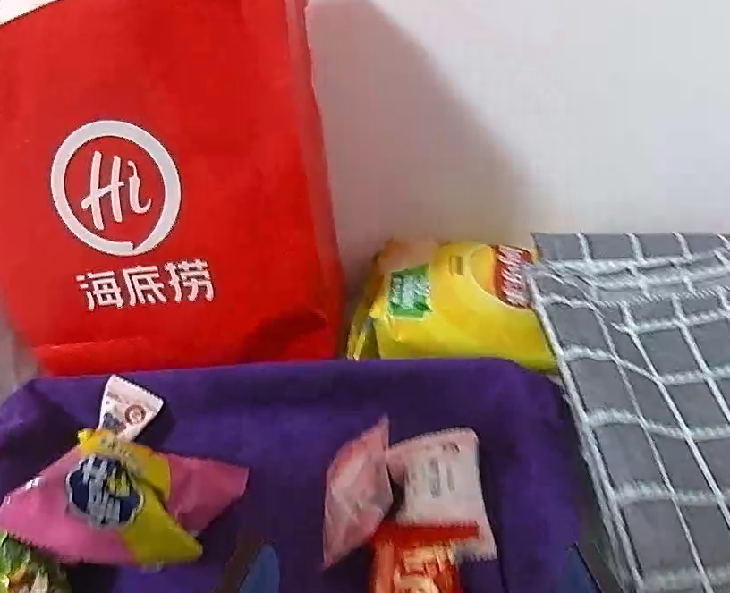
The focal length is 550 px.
[request] Compute the norm of the vector from the small white candy packet near column 129, row 411 to the pink-and-yellow chip bag near column 131, row 504. Give it in cm. Return JSON.
[reply] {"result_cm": 10.4}
[request] Which one is closer to the lens, the pink packet near column 355, row 499 or the yellow chip bag near column 454, row 310, in this image? Return JSON.
[reply] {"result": "pink packet"}
[request] Less than 9cm between the lens and the pink-and-yellow chip bag near column 131, row 504? Return JSON.
[reply] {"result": false}
[request] If I'm looking through this camera, how far away is the purple cloth near column 284, row 418? Give it in cm. Return JSON.
[reply] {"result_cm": 32.6}
[request] Is the red paper bag near column 149, row 176 nearer to the camera than pixel column 664, row 223, or the other way round? Return JSON.
[reply] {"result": "red paper bag near column 149, row 176"}
[request] Depth estimate for the small white candy packet near column 129, row 411, please. Give it in cm. Return JSON.
[reply] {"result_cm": 31.6}
